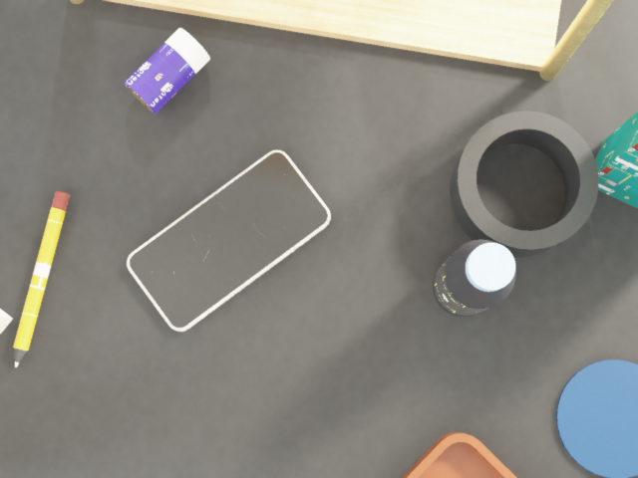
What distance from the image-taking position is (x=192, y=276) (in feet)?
2.602

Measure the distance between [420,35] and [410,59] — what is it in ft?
0.068

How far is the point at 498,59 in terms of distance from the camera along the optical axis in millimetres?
813

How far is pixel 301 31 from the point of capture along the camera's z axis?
82.5 cm

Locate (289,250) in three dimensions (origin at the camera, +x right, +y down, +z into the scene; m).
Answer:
(-0.022, 0.009, 0.796)

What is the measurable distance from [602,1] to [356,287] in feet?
0.916

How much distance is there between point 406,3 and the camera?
2.688ft

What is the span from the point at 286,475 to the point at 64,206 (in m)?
0.265

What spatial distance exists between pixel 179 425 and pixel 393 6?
0.363 metres

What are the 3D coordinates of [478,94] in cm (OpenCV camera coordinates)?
(12.5, -11.4, 82.1)

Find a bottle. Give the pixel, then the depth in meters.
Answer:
[475,278], 0.662 meters

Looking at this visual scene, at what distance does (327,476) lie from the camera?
78.0 centimetres

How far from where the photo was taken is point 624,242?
0.805 metres

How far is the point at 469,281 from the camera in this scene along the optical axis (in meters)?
0.680

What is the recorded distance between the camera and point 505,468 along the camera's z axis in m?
0.761
